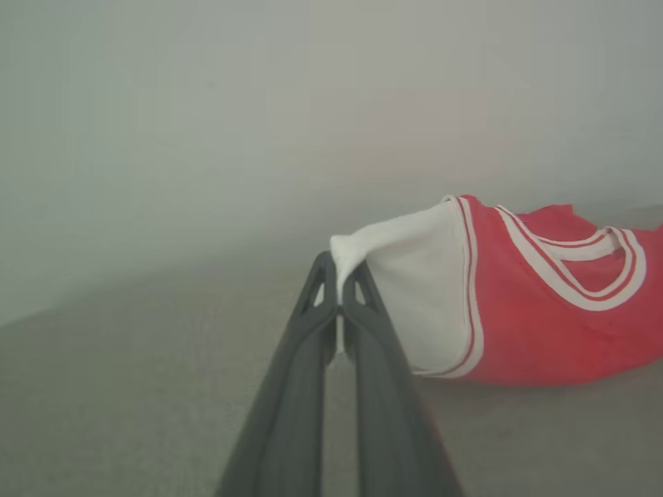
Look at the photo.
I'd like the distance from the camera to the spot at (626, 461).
7.9 inches.

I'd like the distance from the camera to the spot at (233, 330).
11.7 inches.

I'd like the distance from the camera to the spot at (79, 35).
13.7 inches.

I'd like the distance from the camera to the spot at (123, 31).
13.8 inches.

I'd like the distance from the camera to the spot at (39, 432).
9.2 inches.

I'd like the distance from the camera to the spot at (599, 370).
9.6 inches.

